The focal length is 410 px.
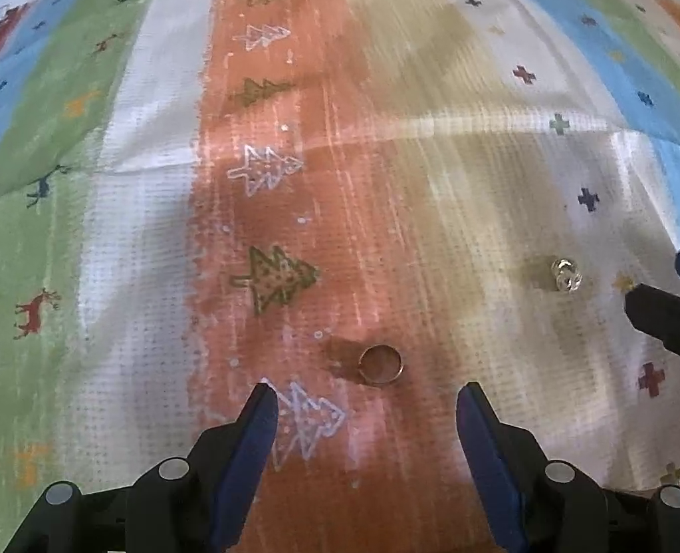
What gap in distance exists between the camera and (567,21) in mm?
308

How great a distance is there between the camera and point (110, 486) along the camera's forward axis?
143mm

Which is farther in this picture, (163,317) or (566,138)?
(566,138)

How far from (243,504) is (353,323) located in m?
0.109

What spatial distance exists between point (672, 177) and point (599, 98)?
0.280 ft

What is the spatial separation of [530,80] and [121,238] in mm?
290

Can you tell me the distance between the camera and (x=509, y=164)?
0.223 meters

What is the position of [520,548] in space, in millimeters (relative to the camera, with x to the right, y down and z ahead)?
(34, 52, 60)

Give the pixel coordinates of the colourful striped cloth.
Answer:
[146, 134]

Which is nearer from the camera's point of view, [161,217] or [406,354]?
[406,354]

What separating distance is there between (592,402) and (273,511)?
15.9 cm

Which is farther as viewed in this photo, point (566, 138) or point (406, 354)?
point (566, 138)

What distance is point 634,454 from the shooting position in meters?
0.156

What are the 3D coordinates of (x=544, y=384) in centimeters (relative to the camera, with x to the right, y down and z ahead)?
(9.7, 5.1, 17.4)

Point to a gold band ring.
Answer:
(380,364)

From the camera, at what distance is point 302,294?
0.620ft

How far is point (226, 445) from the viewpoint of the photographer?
0.292 ft

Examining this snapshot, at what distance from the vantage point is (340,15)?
0.282 m

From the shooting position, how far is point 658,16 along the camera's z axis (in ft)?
1.230
